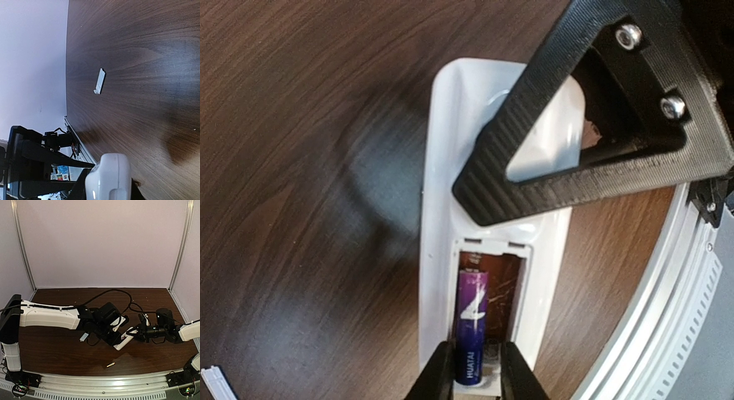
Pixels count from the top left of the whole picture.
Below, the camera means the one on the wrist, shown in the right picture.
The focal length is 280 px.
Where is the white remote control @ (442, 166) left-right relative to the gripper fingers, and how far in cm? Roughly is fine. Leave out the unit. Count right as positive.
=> -1
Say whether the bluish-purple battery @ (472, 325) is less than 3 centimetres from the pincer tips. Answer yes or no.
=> Yes.
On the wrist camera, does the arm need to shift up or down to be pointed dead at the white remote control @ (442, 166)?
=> up
